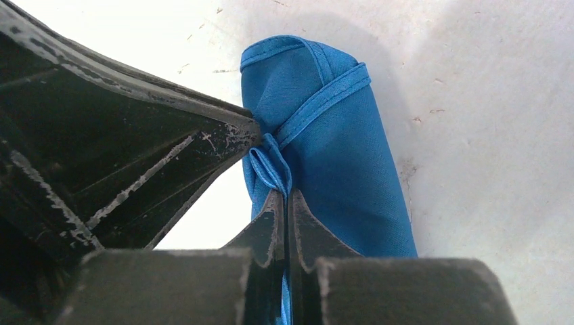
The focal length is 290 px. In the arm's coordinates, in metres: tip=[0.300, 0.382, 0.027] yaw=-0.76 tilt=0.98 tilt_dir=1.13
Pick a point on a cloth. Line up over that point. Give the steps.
Cloth: at (321, 155)
Spot straight below the gripper: (297, 193)
Error right in the picture: about 0.022 m
Error up in the picture: about 0.021 m
Picture right, in the arm's axes = (cos(yaw), sin(yaw)) = (cos(-0.76), sin(-0.76)) = (0.725, -0.689)
Picture up, in the arm's axes = (-sin(yaw), cos(yaw)) = (0.689, 0.725)
Move = error right * picture right + error up * picture up = 0.022 * (0.725, -0.689) + 0.021 * (0.689, 0.725) = (0.030, 0.000) m
New position = tip + move = (0.300, 0.382) + (0.030, 0.000) = (0.330, 0.382) m
Length of the move = sqrt(0.030^2 + 0.000^2) = 0.030 m
Lined up before moving (within 0.02 m)? 0.030 >= 0.02, so no
